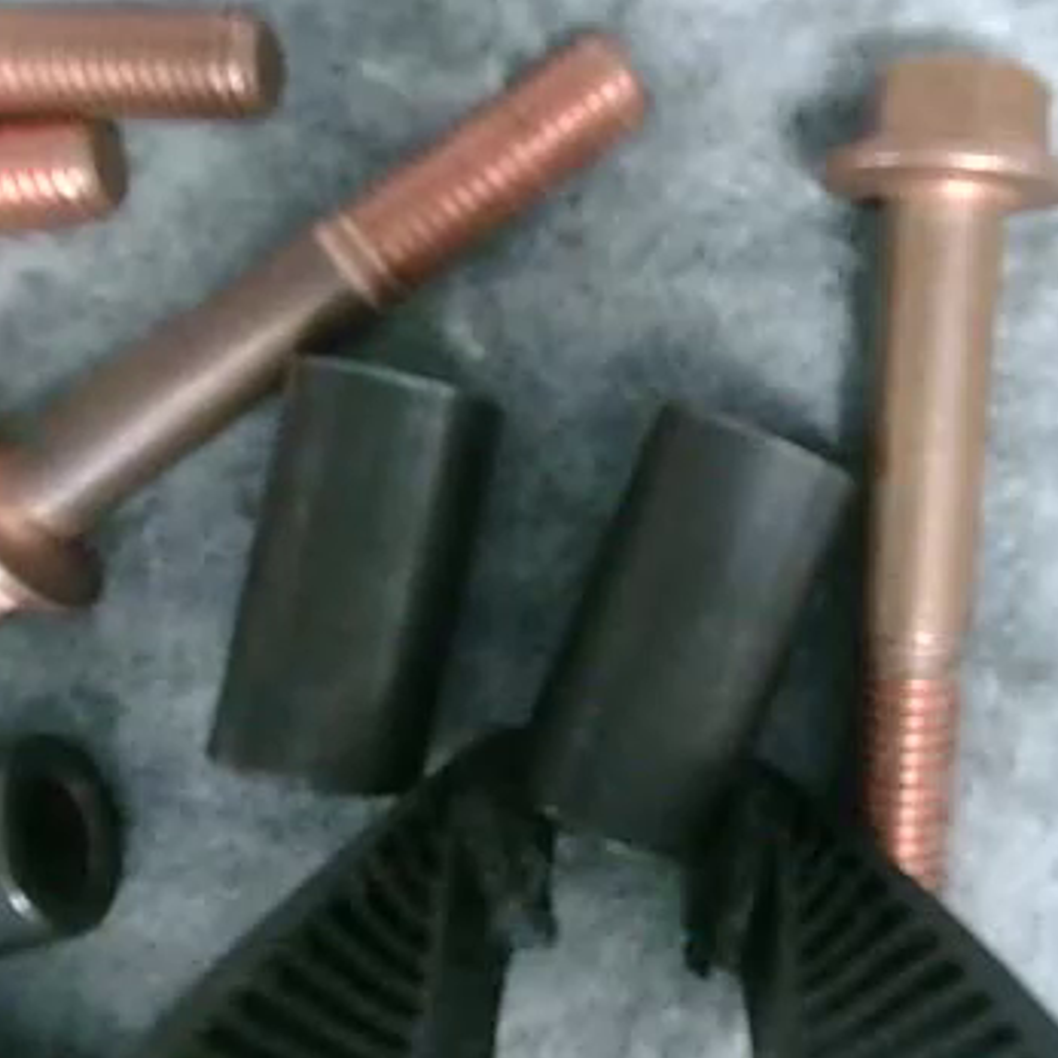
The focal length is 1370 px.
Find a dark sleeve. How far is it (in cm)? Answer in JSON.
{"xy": [699, 602], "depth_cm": 10.5}
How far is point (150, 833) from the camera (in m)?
0.13
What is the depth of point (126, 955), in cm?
13.2
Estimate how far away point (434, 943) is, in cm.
9.6
